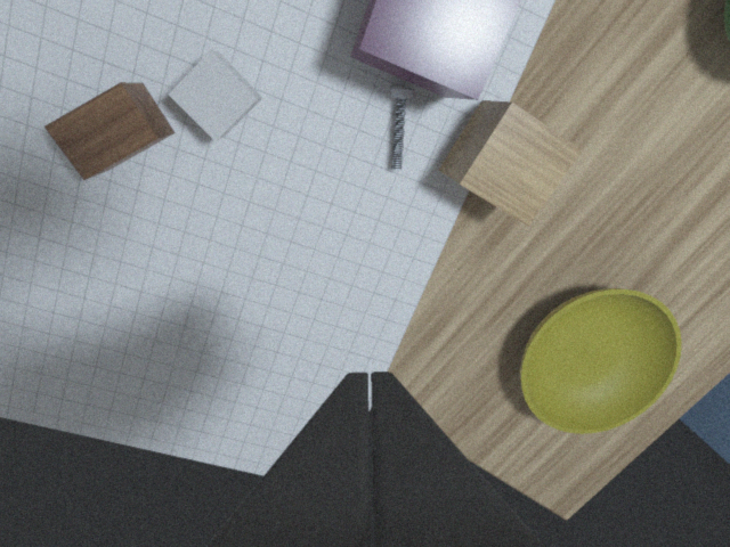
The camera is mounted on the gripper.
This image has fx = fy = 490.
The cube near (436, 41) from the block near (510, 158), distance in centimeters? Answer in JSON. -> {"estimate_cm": 6.3}
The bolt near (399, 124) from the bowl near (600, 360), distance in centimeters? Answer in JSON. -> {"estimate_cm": 20.1}
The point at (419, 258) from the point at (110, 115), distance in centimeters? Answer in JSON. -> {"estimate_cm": 16.9}
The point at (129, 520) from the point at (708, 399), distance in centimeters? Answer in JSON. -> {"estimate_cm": 171.3}
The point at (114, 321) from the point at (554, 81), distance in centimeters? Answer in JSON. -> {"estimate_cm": 27.4}
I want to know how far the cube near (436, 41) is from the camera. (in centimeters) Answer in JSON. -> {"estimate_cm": 19.4}
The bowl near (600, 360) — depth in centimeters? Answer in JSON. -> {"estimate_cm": 31.7}
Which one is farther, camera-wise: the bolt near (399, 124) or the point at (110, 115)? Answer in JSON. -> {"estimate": "bolt near (399, 124)"}
